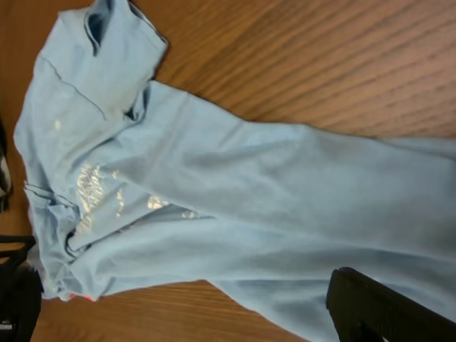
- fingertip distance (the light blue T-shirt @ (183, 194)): 0.180 metres
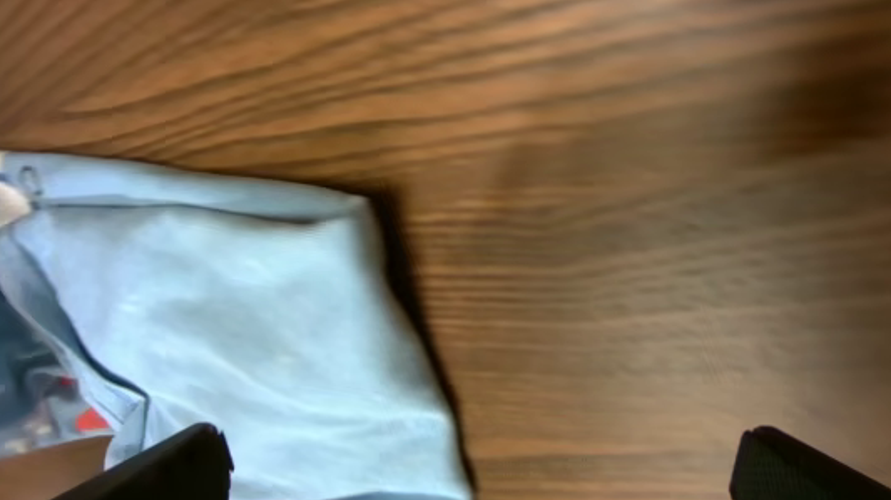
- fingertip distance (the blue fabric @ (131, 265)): 0.194 metres
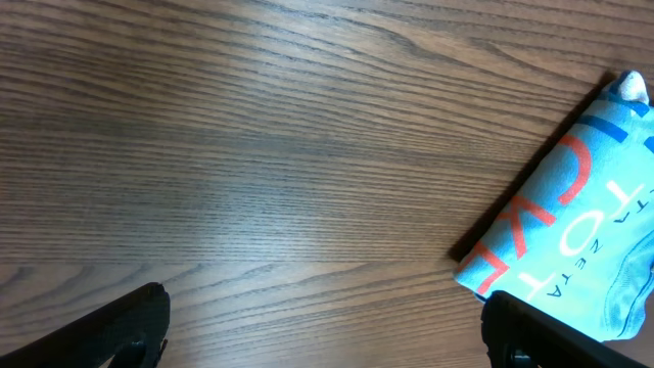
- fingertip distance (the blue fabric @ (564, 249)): 0.227 metres
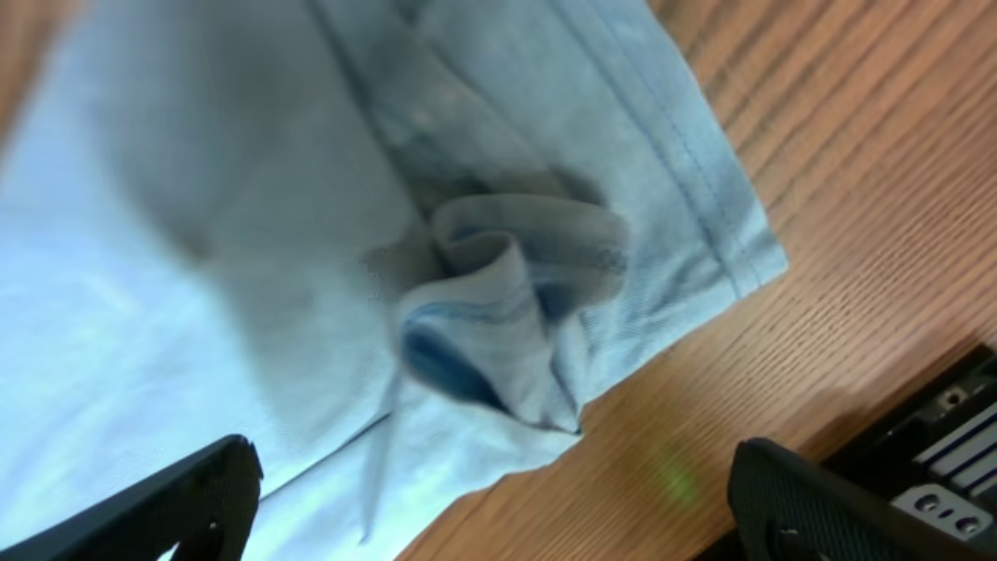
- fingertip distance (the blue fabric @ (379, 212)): 0.070 metres
